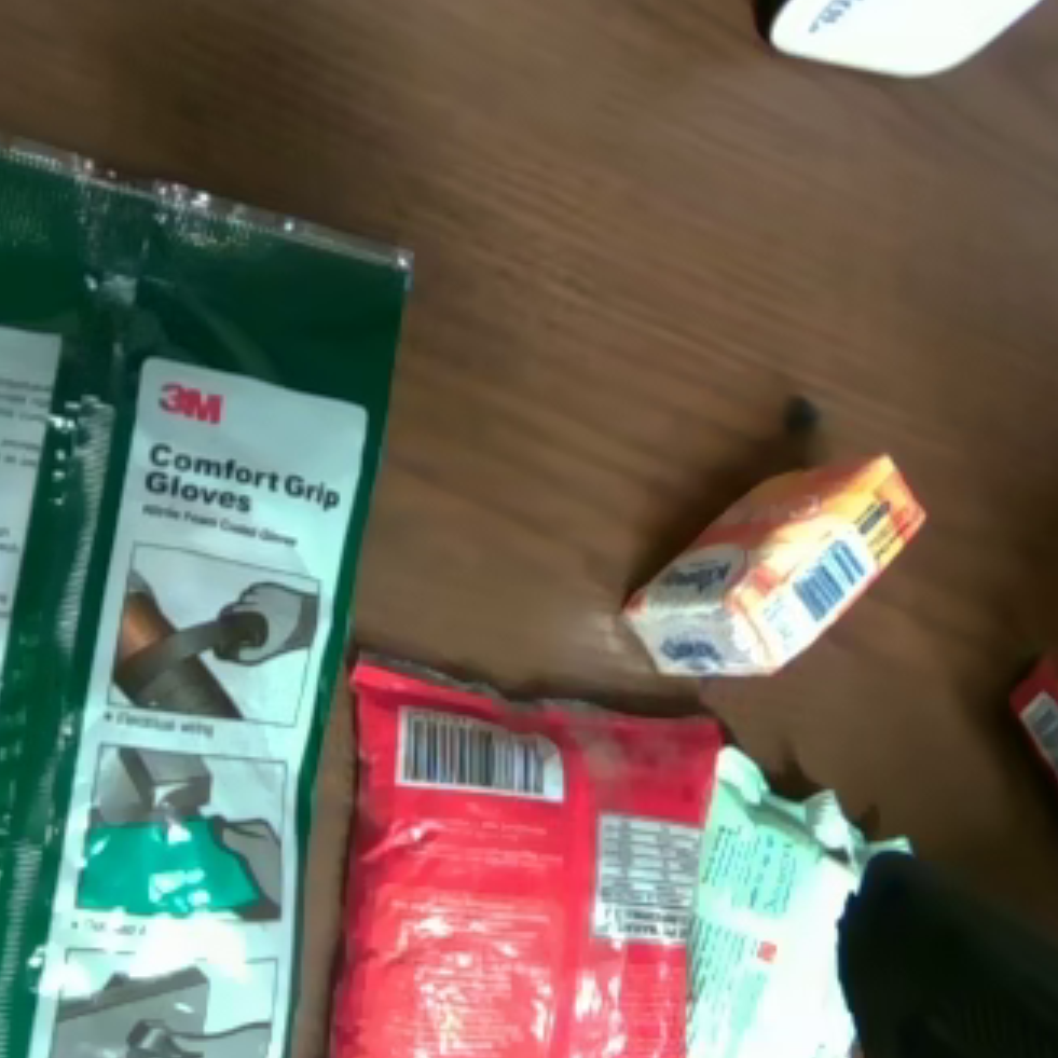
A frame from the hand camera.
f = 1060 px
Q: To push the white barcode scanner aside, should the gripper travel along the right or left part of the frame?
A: right
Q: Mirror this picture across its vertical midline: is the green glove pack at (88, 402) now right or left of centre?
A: right
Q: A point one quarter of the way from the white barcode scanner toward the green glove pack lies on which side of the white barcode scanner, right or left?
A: left
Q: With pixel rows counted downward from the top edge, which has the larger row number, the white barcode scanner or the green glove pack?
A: the green glove pack
